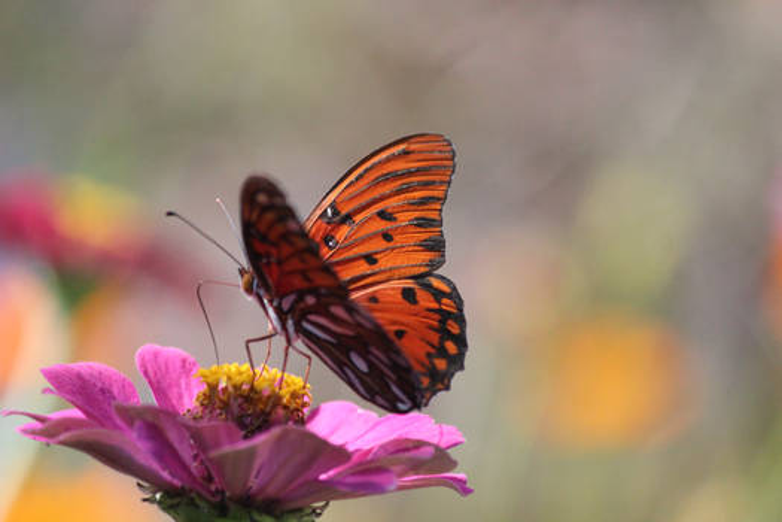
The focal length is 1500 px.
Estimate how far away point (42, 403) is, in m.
0.34
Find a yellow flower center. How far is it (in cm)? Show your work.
Pixel: (250, 397)
Edge pixels: (198, 392), (310, 401)
Apparent size = √((310 - 198)² + (401 - 392)²) = 112 px
Physical size ≈ 1.9 cm
Depth = focal length × physical size / apparent size = 1500 × 1.9 / 112 = 25.4 cm
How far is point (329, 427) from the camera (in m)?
0.27
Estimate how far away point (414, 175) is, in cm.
27.5
